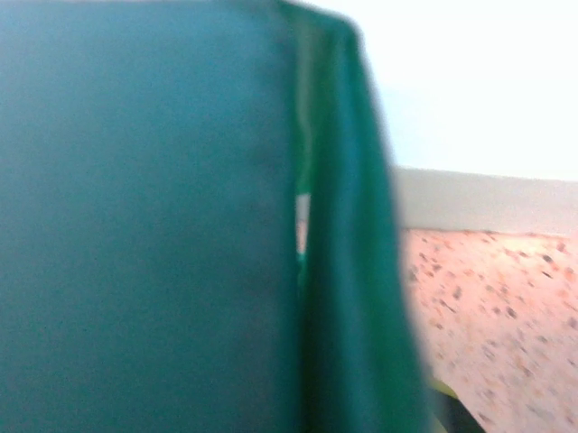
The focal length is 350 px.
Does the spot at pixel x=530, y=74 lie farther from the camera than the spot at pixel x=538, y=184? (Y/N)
Y
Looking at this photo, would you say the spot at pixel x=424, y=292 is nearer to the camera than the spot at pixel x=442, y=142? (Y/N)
Y
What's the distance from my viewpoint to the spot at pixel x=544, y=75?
153 mm
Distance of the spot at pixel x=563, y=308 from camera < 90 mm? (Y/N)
N
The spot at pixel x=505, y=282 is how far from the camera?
123 mm
